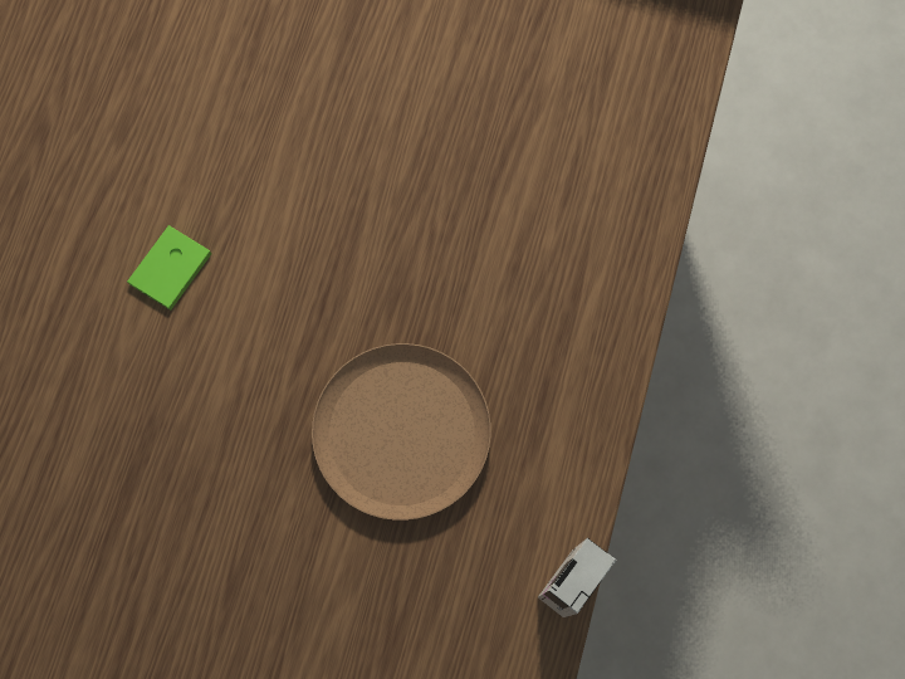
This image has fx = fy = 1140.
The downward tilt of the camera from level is 75 degrees.
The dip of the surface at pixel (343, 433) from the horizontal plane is 0 degrees.
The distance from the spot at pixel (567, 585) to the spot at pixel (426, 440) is 8.6 in.
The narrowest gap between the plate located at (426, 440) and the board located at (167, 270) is 6.8 in.
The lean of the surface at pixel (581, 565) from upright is 90 degrees.
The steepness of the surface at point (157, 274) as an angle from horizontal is 0 degrees.
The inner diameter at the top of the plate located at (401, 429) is 6.5 in.
